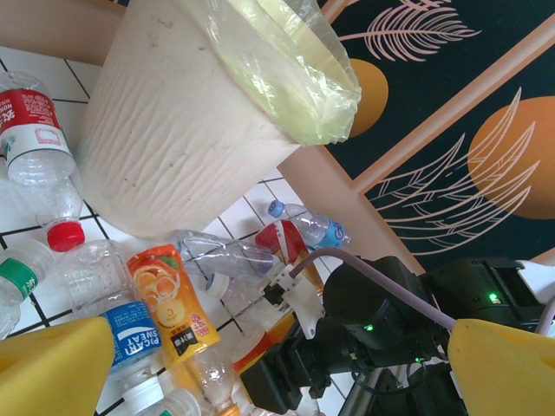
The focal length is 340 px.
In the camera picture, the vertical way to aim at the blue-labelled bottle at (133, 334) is down.
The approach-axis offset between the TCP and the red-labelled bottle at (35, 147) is eleven inches.
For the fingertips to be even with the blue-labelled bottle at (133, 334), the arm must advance six inches.
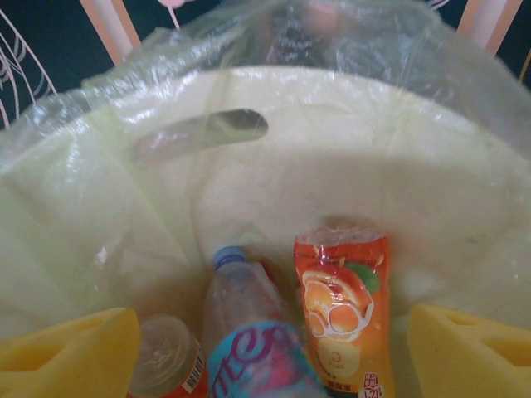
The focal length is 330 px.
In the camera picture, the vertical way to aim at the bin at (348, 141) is up.
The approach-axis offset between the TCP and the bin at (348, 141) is five inches.
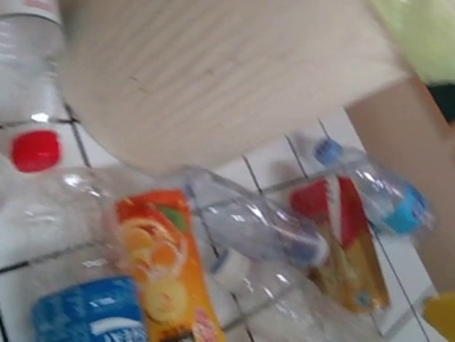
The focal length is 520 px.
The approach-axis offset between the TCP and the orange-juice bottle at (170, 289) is seven inches.
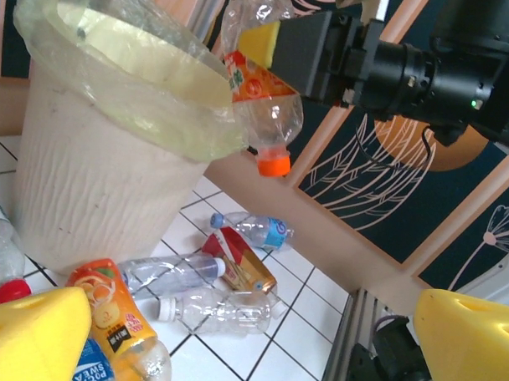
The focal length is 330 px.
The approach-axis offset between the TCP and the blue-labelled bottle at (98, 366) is five inches.
